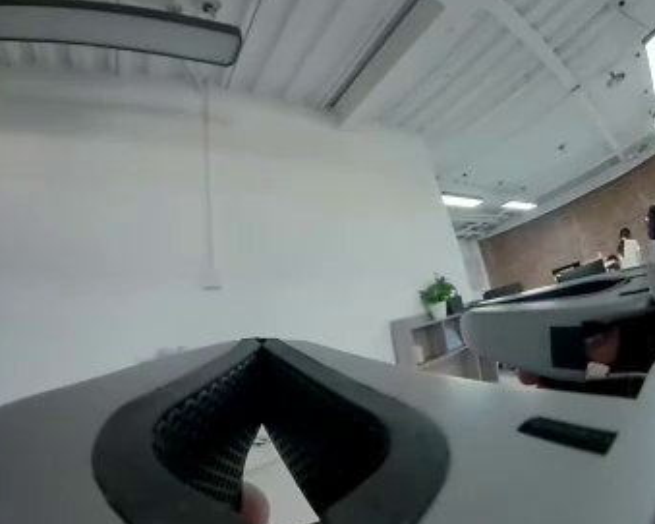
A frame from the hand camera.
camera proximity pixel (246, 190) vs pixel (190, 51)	pixel (190, 51)
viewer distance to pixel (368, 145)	2.18 m
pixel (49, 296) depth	0.88 m
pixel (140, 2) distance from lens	0.85 m
